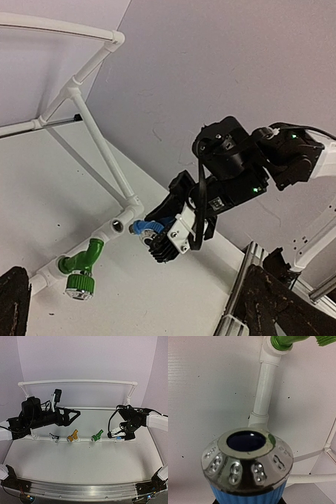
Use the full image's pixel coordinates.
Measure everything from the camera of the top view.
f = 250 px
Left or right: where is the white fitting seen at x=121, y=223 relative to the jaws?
left

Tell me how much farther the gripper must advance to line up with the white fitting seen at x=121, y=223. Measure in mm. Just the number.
328

